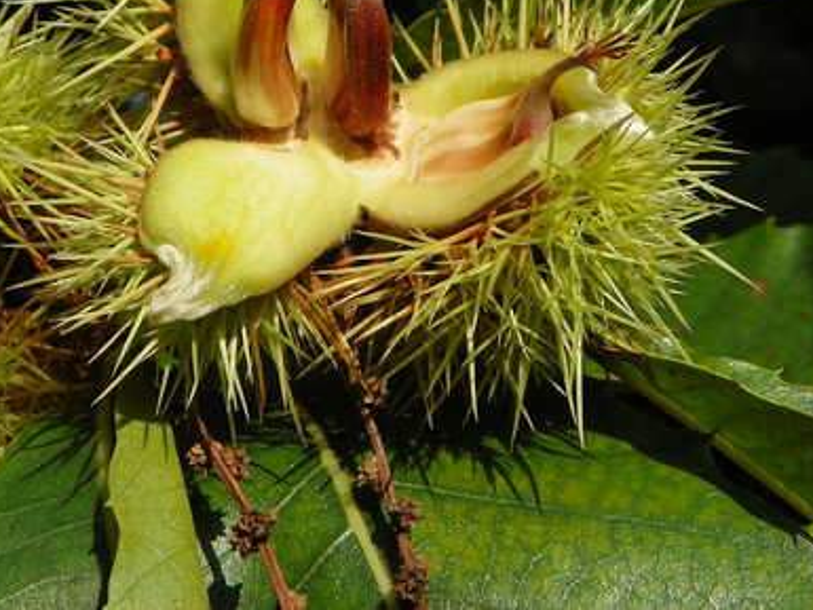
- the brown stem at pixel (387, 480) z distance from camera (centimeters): 23.1
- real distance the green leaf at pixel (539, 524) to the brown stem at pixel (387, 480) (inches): 0.7
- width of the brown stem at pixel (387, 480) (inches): 0.1
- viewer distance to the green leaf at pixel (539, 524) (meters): 0.230
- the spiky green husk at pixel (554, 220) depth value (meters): 0.215
